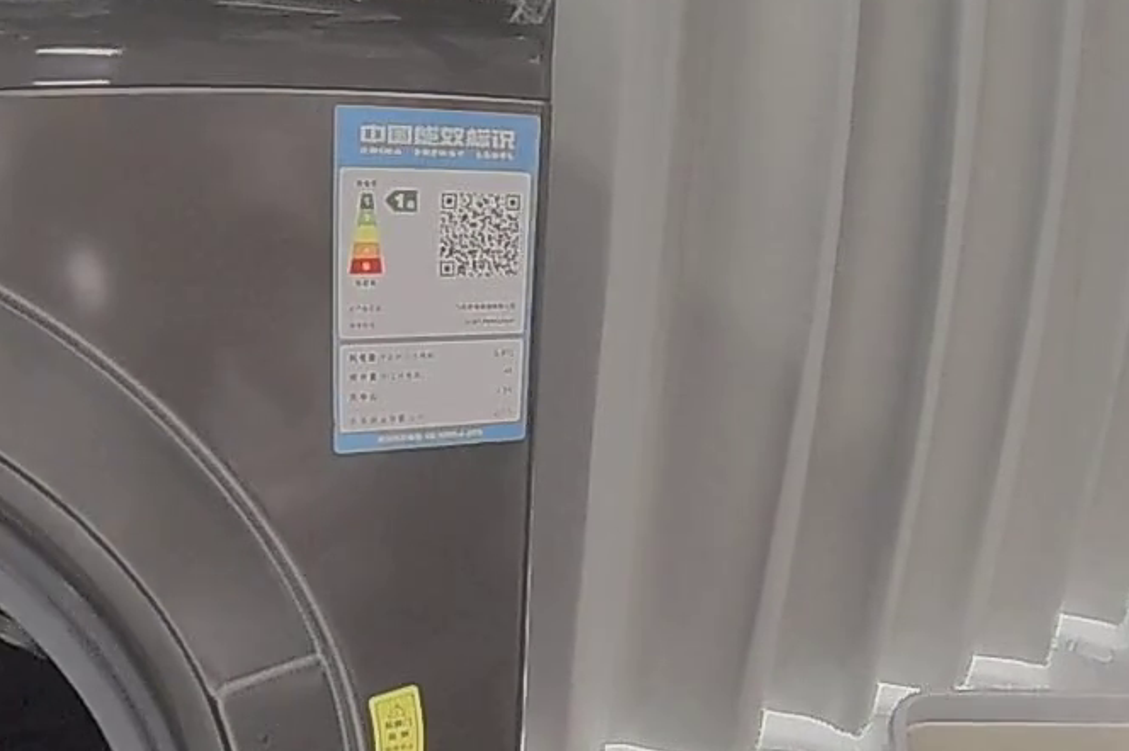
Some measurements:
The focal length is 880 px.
How far is the blue-and-white label located at (429, 189) to the small yellow sticker located at (395, 714) in m? A rough figure will do. Tell me briefly.
Answer:
roughly 0.19 m
What's the z-distance of the small yellow sticker located at (395, 714) from the camera in m? A rough figure will do. Tell me briefly.
Answer:
Roughly 0.32 m.
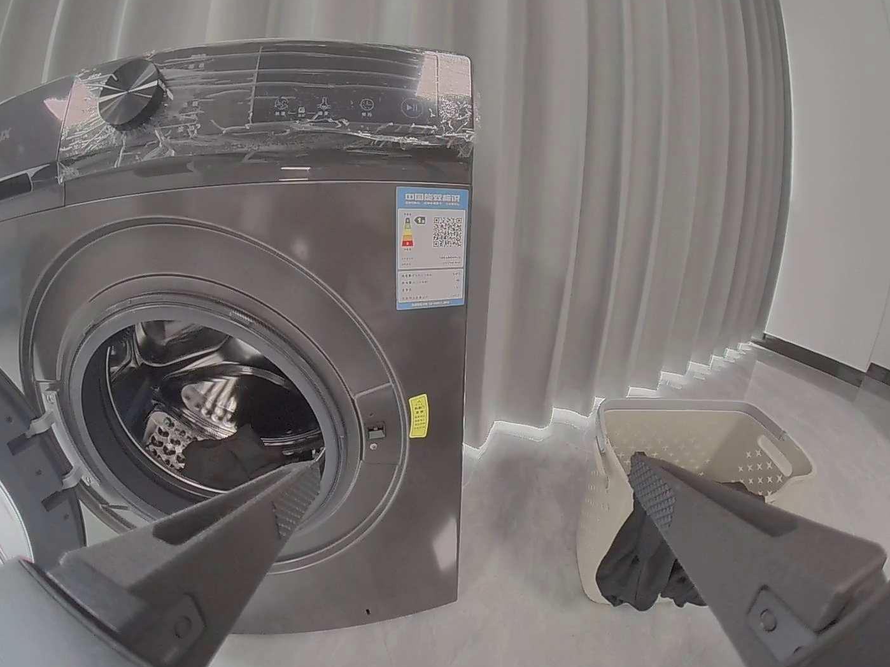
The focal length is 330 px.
How far is the blue-and-white label located at (431, 215) to the small yellow sticker located at (419, 405) in m? A rough figure will do. Tell me briefly.
Answer:
roughly 0.19 m
What's the z-distance of the washing machine located at (215, 249) from the camera in m? A rough figure will do. Tell me briefly.
Answer:
Roughly 0.23 m.
